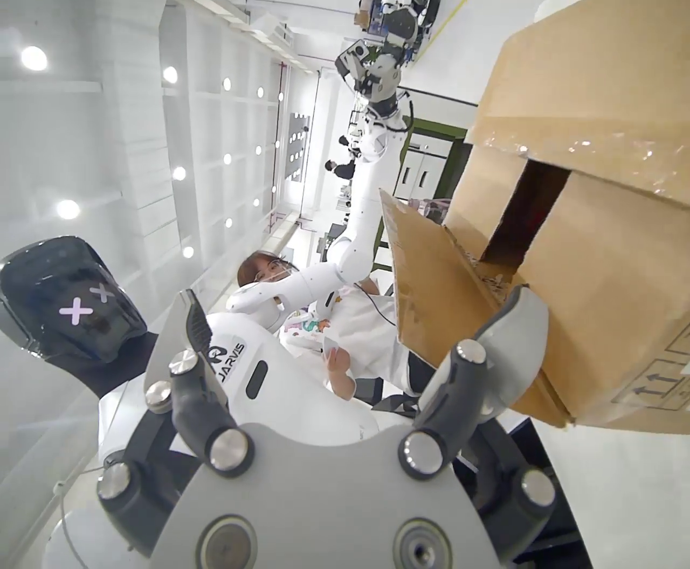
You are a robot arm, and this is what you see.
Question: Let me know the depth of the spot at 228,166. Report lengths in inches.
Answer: 227.6in

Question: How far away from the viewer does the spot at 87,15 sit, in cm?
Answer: 273.7cm

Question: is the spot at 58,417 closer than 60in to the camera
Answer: no

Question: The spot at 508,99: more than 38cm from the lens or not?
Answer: no

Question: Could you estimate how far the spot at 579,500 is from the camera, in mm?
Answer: 238mm

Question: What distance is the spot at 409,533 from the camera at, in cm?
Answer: 4.5cm

